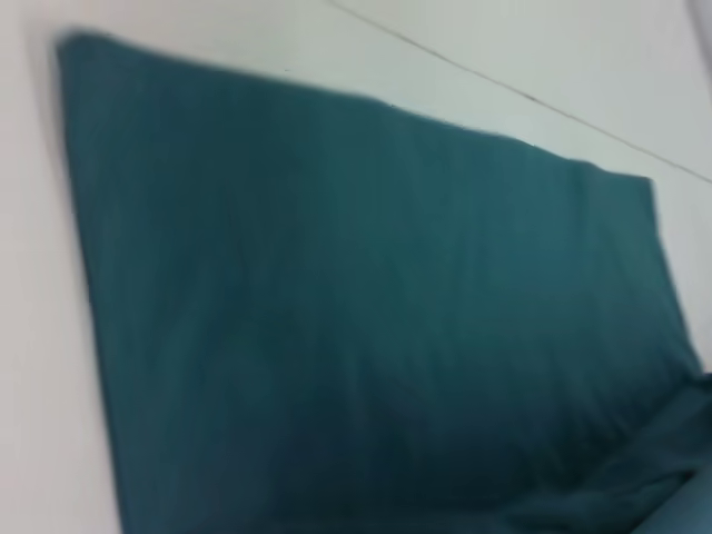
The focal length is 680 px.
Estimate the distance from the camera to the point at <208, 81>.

Close to 316 millimeters.

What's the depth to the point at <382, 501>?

I'd estimate 313 millimeters.

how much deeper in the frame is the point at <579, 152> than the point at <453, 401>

It's 187 millimeters deeper.

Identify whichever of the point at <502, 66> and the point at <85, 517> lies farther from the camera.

The point at <502, 66> is more distant.

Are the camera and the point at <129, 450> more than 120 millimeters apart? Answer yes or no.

yes

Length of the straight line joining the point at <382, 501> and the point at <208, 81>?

Approximately 210 millimeters.

